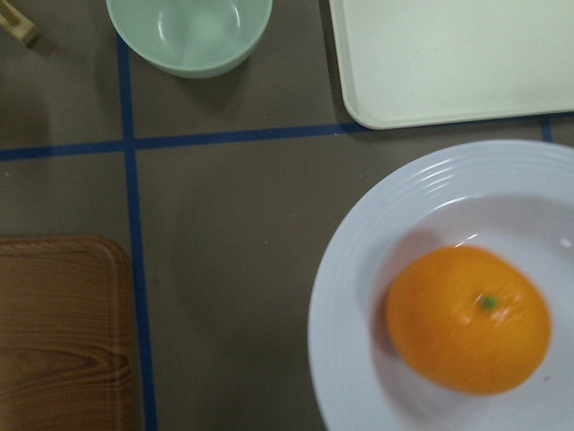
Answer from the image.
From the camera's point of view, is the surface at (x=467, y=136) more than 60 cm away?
Nope.
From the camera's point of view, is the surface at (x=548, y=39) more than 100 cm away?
Nope.
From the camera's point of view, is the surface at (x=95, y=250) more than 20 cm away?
Yep.
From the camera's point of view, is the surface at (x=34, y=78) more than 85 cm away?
Nope.
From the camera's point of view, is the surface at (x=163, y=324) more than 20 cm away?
Yep.
